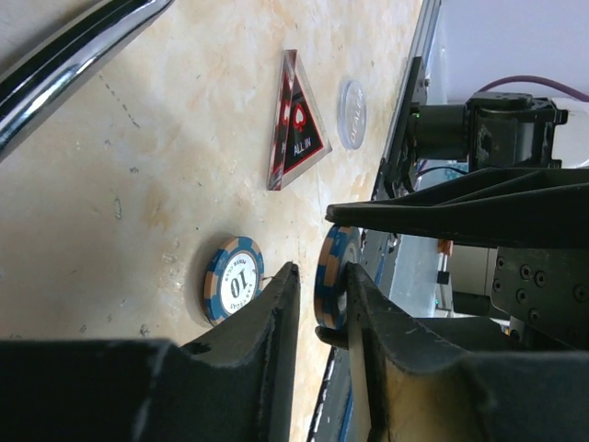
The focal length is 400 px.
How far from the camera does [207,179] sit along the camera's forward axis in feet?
0.516

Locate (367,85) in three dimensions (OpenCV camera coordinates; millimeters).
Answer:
(61, -112, 326)

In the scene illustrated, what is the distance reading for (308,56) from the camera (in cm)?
22.6

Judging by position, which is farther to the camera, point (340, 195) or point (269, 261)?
point (340, 195)

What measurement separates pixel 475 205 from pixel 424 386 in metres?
0.092

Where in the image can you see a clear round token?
[351, 112]

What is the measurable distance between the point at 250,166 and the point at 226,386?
5.80 inches

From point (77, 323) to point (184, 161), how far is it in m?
0.063

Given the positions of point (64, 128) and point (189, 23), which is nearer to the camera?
point (64, 128)

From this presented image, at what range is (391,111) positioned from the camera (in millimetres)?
404

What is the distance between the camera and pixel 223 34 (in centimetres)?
15.8

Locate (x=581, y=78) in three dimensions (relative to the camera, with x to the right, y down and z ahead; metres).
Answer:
(0.473, -0.235, 0.619)

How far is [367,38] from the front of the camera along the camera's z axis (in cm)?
31.6

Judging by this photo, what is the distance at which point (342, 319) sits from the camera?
14.0cm

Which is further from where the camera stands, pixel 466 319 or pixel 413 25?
pixel 413 25

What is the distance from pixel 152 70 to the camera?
12.9cm

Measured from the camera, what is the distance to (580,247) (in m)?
0.102

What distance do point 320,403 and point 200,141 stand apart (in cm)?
21.7
